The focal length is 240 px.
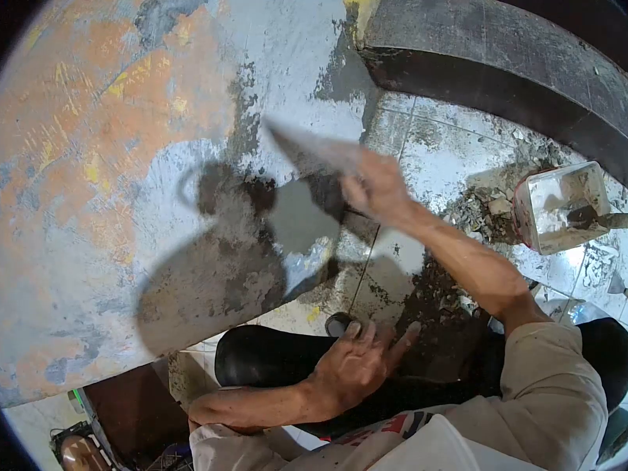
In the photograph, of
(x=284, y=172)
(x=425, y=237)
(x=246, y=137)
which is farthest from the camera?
(x=284, y=172)

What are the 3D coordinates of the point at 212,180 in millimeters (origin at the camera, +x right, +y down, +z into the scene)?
(-117, -62, 255)

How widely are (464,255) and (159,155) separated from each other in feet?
1.268

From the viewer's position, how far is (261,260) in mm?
393

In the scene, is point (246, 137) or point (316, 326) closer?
point (246, 137)

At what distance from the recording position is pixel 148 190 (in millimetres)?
187

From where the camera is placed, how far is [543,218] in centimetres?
37.0

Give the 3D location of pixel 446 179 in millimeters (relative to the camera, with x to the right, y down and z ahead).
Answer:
(321, -140, 518)

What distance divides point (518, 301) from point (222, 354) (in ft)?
1.465

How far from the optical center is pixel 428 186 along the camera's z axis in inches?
21.28

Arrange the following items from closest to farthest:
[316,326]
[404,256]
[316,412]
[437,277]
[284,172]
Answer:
1. [316,412]
2. [284,172]
3. [437,277]
4. [404,256]
5. [316,326]

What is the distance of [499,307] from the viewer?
268mm

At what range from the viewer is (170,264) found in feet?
0.767

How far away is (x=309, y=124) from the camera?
0.381 metres

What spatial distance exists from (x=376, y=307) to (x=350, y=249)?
0.175 m

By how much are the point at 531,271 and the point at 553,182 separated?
0.234m

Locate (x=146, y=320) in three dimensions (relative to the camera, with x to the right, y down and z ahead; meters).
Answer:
(-0.194, 0.095, 0.215)

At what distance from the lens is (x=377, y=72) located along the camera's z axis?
48.5 centimetres

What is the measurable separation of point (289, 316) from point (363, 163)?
1.983 feet

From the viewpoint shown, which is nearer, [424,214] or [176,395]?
[424,214]

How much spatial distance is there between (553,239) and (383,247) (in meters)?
0.446

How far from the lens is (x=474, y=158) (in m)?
0.478

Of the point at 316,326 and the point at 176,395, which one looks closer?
the point at 316,326
